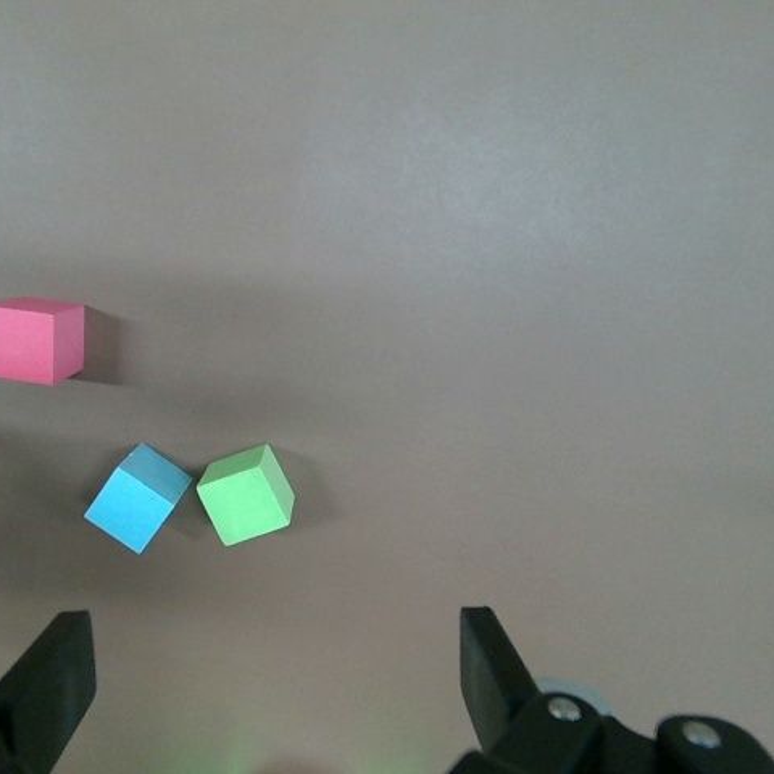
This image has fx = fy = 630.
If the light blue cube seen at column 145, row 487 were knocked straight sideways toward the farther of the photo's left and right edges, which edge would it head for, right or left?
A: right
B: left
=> A: right
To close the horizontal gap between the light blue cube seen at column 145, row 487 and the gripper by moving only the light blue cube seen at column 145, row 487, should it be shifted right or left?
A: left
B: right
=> B: right
